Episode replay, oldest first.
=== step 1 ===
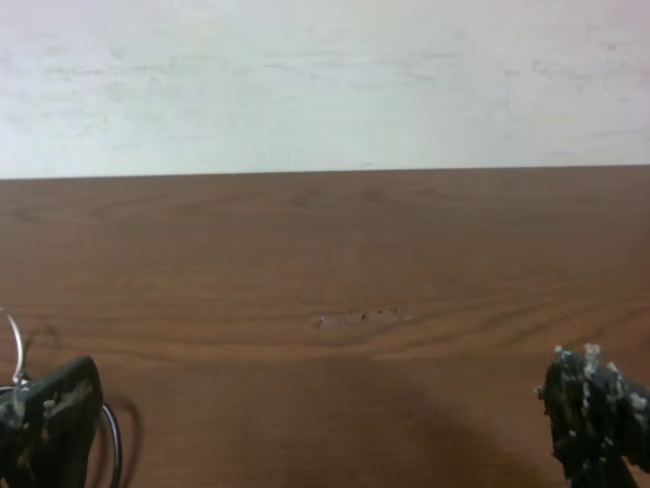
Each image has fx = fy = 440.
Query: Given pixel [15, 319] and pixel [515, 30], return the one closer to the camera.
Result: pixel [15, 319]
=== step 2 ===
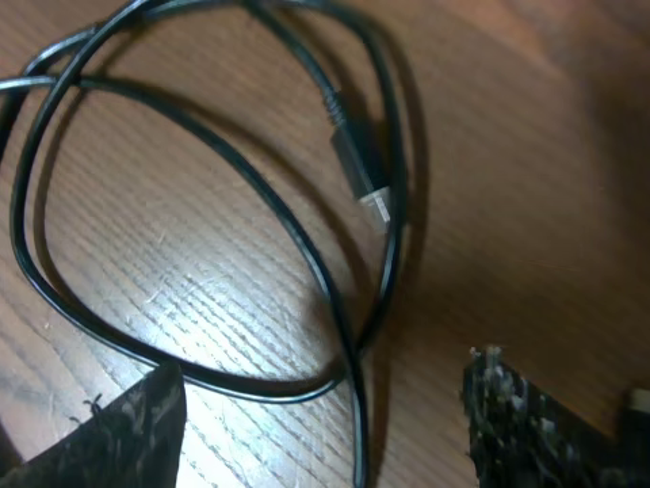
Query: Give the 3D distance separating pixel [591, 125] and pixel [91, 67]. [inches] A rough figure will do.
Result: 6 inches
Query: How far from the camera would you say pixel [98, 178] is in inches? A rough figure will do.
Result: 6 inches
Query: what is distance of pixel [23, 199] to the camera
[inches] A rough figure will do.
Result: 6 inches
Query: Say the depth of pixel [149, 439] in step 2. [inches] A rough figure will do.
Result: 3 inches
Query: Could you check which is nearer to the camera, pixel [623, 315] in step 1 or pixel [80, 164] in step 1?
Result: pixel [623, 315] in step 1
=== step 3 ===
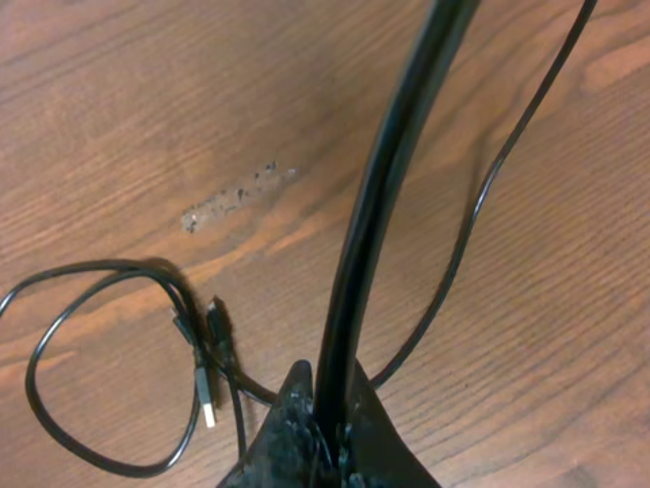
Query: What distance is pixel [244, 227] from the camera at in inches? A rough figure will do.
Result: 11 inches
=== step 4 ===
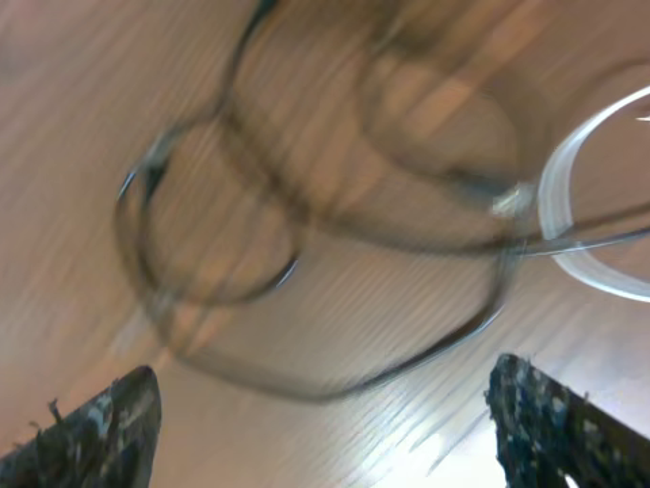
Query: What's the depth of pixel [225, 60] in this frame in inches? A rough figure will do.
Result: 11 inches
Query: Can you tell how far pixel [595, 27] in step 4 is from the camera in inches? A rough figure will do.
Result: 9 inches
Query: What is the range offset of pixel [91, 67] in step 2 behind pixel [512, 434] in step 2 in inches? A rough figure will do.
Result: 3 inches
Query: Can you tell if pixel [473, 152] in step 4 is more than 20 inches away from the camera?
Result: no
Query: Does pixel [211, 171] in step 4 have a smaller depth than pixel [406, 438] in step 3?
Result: no
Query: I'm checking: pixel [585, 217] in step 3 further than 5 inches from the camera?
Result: yes
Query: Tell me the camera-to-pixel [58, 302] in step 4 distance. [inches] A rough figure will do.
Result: 14 inches
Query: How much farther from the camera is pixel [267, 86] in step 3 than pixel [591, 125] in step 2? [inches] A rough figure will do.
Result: 7 inches
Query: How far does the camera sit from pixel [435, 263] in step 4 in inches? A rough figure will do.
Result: 11 inches
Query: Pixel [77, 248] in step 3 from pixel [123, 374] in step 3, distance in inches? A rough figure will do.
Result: 4 inches
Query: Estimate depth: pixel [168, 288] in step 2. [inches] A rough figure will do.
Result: 6 inches
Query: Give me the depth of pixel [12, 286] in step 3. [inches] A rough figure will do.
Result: 11 inches
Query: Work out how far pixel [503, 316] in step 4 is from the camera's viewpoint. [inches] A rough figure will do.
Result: 11 inches
